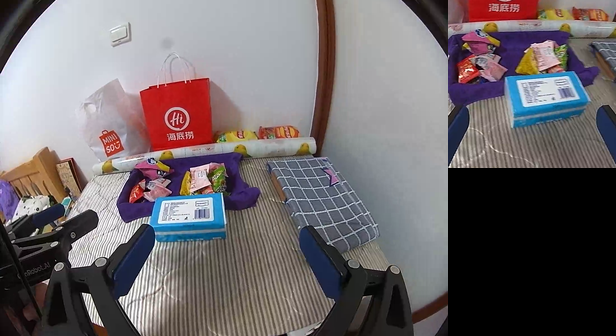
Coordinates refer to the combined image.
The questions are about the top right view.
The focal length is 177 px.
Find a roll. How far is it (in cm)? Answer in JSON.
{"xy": [507, 29], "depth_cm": 52.5}
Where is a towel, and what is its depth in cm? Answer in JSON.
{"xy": [467, 89], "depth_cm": 33.7}
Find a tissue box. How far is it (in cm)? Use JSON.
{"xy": [547, 95], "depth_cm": 32.7}
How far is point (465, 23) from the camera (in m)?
0.488
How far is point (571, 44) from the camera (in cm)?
60.1
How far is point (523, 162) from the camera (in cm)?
27.2
